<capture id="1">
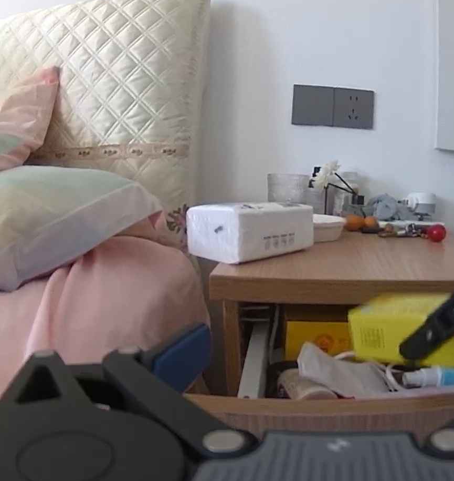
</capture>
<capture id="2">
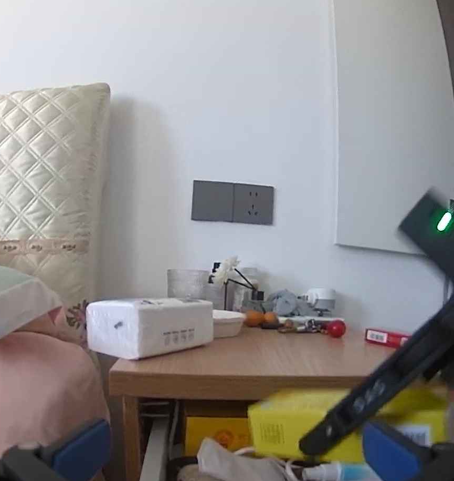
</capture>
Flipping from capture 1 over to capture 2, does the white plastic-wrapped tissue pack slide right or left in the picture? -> left
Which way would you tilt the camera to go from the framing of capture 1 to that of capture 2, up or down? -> up
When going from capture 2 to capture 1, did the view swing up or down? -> down
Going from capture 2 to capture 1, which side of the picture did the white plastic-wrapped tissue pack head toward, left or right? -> right
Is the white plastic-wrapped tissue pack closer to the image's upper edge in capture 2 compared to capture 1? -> no
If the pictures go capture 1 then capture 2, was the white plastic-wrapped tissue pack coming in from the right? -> yes
